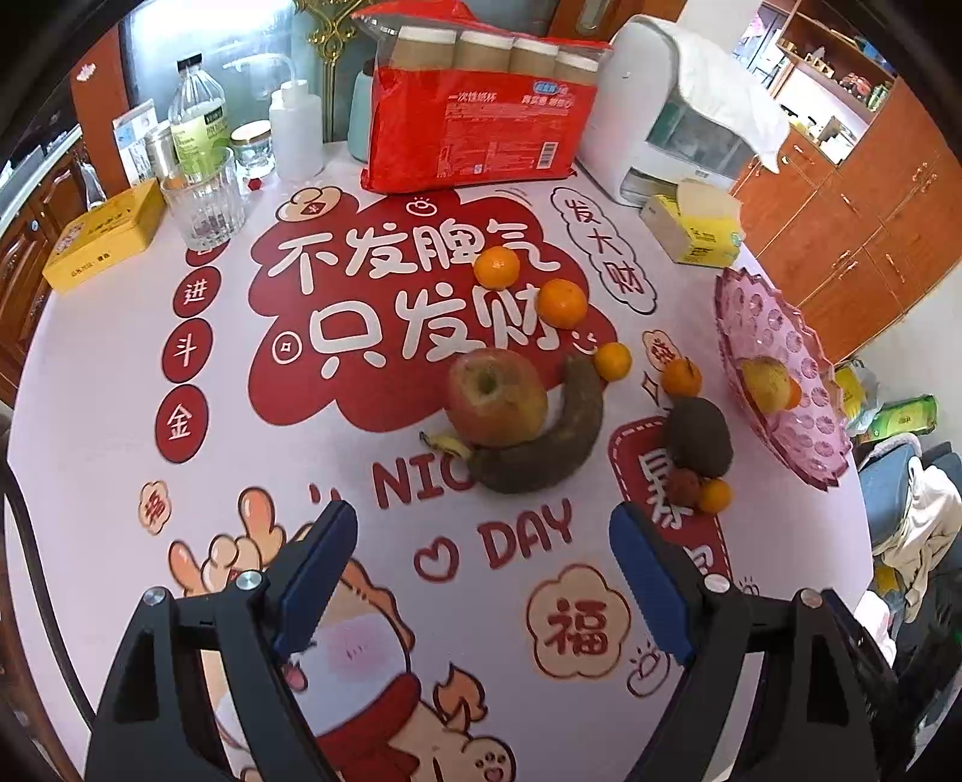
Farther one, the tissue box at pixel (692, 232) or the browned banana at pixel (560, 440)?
The tissue box

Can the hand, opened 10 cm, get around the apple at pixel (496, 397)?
Yes

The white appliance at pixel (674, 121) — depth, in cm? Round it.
31 cm

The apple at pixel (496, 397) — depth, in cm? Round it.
22 cm

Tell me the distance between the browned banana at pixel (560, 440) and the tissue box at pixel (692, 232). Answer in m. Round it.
0.36 m

